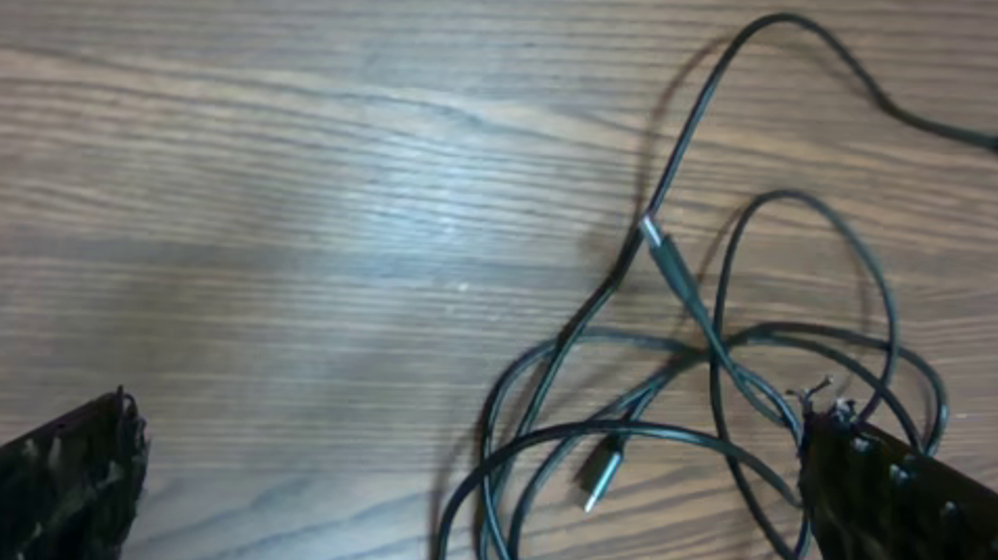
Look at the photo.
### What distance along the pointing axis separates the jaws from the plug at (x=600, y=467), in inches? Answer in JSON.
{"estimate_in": 5.9}

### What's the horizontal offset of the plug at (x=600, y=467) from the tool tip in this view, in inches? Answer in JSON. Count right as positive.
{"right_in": 2.1}

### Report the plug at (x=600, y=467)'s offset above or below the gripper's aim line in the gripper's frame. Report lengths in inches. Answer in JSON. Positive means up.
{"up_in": -6.7}

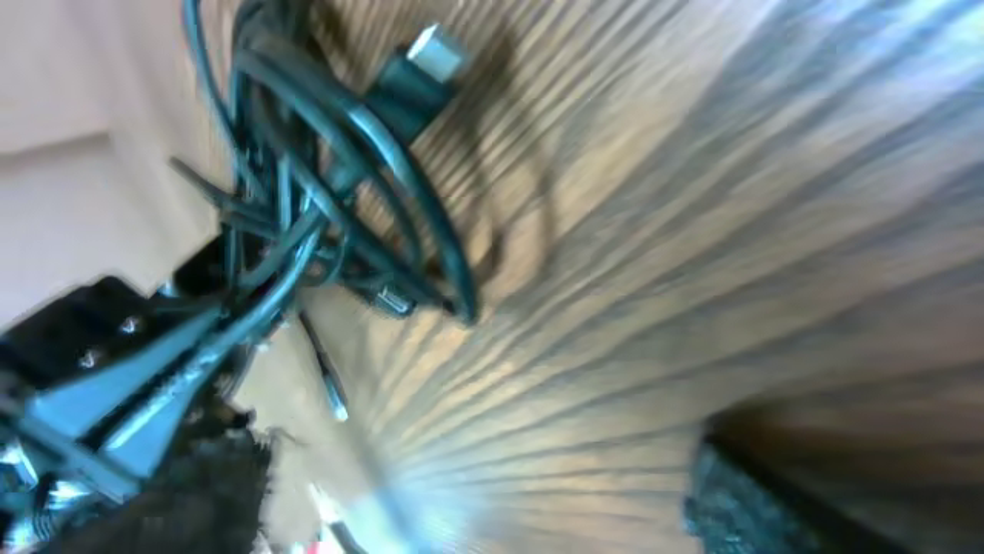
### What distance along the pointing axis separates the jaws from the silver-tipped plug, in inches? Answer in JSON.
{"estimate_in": 1.1}

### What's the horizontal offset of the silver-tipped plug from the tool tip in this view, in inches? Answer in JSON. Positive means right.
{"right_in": -0.4}

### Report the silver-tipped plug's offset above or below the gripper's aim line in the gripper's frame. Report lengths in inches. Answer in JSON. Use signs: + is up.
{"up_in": 2.8}

